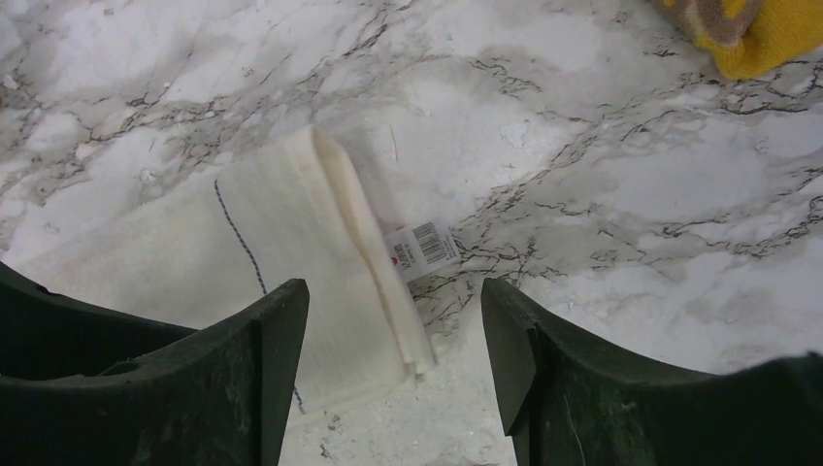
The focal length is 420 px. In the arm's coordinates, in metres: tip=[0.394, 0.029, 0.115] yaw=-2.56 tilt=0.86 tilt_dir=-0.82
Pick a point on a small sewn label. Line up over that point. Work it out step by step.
Small sewn label: at (421, 245)
Where the gripper would land: (435, 260)
Error right in the image ~ -0.007 m
Error up in the image ~ 0.009 m
Image right, in the arm's axes = (cos(yaw), sin(yaw)) = (cos(-2.56), sin(-2.56)) = (-0.836, -0.549)
Image up, in the arm's axes = (-sin(yaw), cos(yaw)) = (0.549, -0.836)
Move = error right * image right + error up * image up = -0.007 * (-0.836, -0.549) + 0.009 * (0.549, -0.836) = (0.011, -0.004) m
New position = tip + move = (0.394, 0.029) + (0.011, -0.004) = (0.405, 0.025) m
Distance to move = sqrt(0.011**2 + (-0.004)**2) = 0.012 m
Already lined up (within 0.02 m)? 0.012 < 0.02, so yes
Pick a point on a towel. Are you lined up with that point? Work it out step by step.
Towel: at (755, 33)
Where the gripper would land: (435, 260)
Error right in the image ~ 0.153 m
Error up in the image ~ 0.109 m
Image right, in the arm's axes = (cos(yaw), sin(yaw)) = (cos(-2.56), sin(-2.56)) = (-0.836, -0.549)
Image up, in the arm's axes = (-sin(yaw), cos(yaw)) = (0.549, -0.836)
Move = error right * image right + error up * image up = 0.153 * (-0.836, -0.549) + 0.109 * (0.549, -0.836) = (-0.068, -0.175) m
New position = tip + move = (0.394, 0.029) + (-0.068, -0.175) = (0.326, -0.146) m
Distance to move = sqrt((-0.068)**2 + (-0.175)**2) = 0.188 m
Lined up (within 0.02 m)? 0.188 >= 0.02, so no
